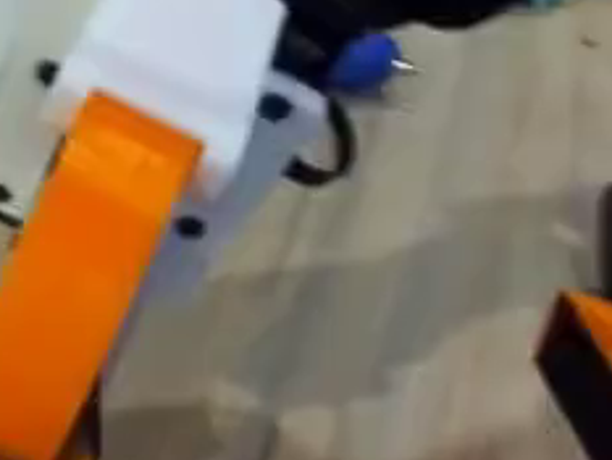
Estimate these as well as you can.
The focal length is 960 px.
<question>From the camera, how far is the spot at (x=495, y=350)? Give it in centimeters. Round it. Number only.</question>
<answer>47</answer>
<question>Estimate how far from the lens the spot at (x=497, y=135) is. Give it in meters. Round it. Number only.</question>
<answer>0.66</answer>
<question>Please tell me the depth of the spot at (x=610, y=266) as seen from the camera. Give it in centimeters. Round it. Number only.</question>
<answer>54</answer>
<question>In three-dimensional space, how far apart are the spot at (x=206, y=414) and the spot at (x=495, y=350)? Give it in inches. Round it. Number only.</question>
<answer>6</answer>
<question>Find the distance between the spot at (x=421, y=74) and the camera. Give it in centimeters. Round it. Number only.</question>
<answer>72</answer>
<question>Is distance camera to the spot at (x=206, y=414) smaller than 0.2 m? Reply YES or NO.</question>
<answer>NO</answer>
